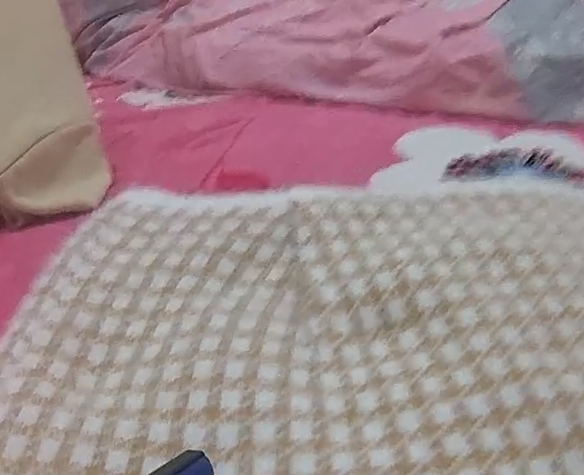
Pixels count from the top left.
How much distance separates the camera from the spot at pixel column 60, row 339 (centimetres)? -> 21.8 centimetres
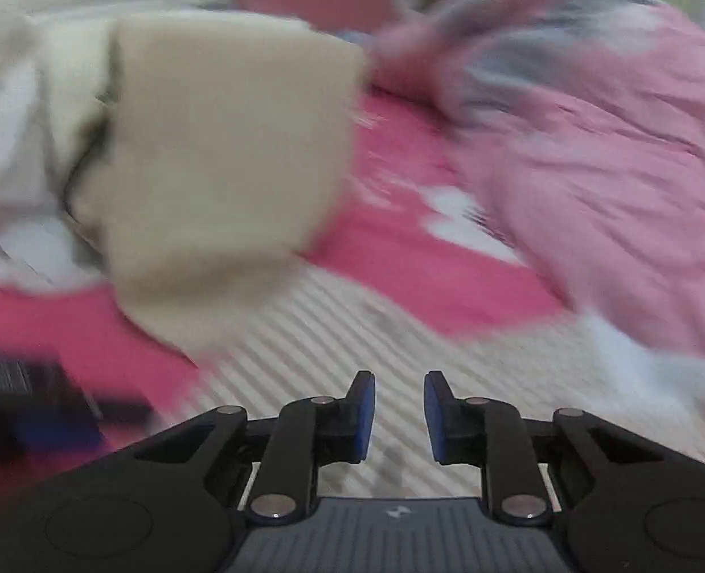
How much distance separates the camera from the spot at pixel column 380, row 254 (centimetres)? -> 39.2 centimetres
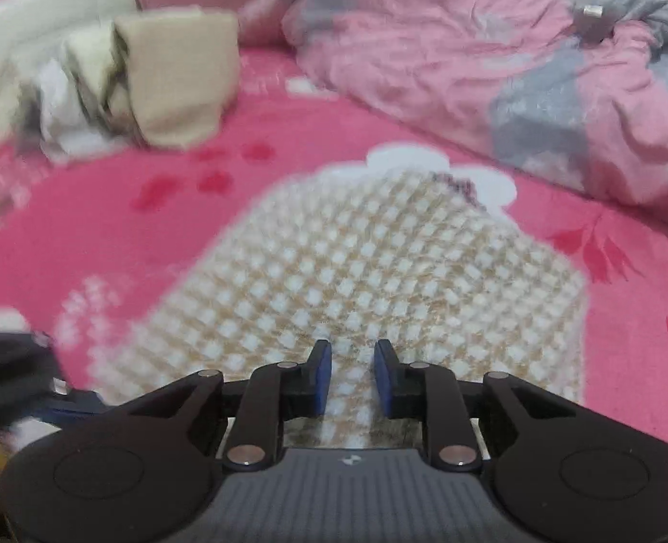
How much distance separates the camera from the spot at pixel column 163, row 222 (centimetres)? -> 34.3 centimetres
